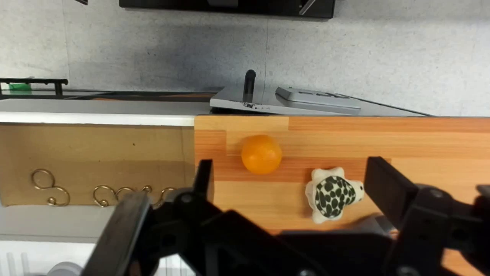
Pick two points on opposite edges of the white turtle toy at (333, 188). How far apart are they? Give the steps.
Actual span ≈ 5.3 cm
Edges: (329, 169), (340, 218)
Apparent span = √((340 − 329)² + (218 − 169)²) = 50 px
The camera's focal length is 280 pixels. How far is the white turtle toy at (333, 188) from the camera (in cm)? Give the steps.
Distance = focal length × actual span ÷ apparent span = 280 × 5.3 ÷ 50 = 29.7 cm
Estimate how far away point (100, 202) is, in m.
0.438
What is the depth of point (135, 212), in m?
0.102
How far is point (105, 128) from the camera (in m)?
0.399
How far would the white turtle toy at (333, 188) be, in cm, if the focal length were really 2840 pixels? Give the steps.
Distance = focal length × actual span ÷ apparent span = 2840 × 5.3 ÷ 50 = 301.0 cm
